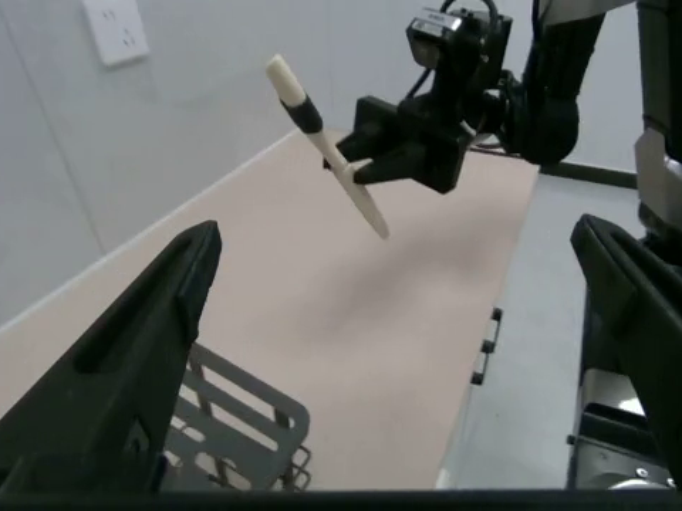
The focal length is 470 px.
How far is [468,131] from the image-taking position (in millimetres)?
445

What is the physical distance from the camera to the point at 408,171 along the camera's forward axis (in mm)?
439

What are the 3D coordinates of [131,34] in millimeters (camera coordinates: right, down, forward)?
(-285, -300, 644)

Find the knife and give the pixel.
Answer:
(304, 115)

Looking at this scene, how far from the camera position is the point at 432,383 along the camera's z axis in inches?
21.31

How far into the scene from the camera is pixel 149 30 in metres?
0.668

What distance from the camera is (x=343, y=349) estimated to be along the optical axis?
58.7 cm

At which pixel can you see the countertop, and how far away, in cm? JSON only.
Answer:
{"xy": [382, 341], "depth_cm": 59.8}

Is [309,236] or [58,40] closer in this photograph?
[58,40]

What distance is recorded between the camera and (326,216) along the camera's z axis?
841 millimetres

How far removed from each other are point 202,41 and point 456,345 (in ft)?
2.004

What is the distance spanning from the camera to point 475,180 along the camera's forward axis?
93.6cm

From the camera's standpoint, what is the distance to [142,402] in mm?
84

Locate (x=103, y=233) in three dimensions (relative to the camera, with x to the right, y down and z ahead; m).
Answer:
(-0.367, -0.033, 0.730)

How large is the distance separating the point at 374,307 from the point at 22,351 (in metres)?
0.456

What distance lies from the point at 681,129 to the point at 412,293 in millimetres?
381

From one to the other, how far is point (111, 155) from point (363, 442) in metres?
0.532

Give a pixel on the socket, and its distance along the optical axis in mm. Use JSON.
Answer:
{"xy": [117, 29], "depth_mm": 624}

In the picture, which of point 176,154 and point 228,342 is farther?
point 176,154

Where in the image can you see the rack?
[228,405]
